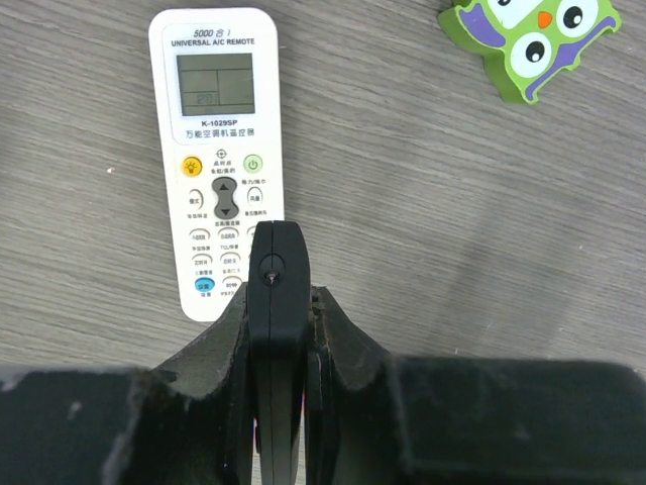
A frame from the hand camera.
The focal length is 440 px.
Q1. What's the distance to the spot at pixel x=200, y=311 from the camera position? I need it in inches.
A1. 7.8 inches.

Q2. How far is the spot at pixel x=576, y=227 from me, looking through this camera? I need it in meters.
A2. 0.235 meters.

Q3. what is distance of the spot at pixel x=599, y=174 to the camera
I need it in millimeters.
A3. 227 millimeters.

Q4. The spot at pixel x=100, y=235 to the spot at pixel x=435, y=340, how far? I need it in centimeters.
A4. 18.4 centimeters.

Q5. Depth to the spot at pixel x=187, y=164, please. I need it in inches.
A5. 6.9 inches.

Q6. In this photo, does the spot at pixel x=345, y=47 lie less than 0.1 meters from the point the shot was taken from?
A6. Nope.

